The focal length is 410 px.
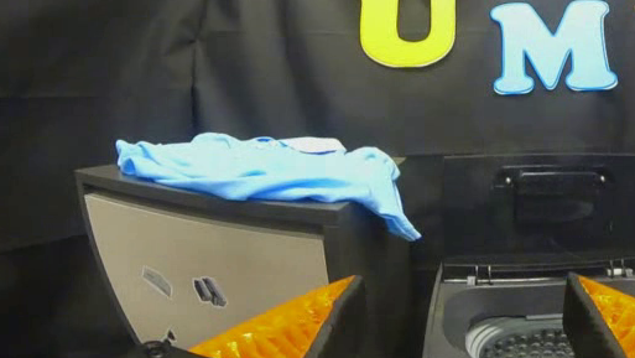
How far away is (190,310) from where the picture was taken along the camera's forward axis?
0.484 meters

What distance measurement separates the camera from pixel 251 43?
1110mm

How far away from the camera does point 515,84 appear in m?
0.963

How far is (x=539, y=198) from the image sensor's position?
53.5 cm

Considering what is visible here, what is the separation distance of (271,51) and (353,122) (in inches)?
13.16

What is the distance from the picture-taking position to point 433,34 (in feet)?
3.408

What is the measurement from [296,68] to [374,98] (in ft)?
0.817

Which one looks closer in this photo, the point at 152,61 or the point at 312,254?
the point at 312,254

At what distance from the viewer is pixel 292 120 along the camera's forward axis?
1.155 metres

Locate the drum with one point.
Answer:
(525, 342)

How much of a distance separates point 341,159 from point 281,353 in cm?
35.6

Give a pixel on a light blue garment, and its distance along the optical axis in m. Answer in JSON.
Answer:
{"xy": [265, 169], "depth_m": 0.411}

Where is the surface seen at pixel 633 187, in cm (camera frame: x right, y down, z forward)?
(45.9, 3.1, 47.0)

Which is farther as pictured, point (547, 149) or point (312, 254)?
point (547, 149)

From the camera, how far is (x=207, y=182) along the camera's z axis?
0.405 metres

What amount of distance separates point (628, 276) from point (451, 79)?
0.762 meters

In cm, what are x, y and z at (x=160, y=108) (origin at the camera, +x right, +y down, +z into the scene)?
(-44.9, -19.4, 105.2)

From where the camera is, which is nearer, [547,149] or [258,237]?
[258,237]

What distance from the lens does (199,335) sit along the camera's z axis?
0.495 m

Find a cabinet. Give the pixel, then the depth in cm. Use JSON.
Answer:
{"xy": [217, 268], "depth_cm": 43.1}
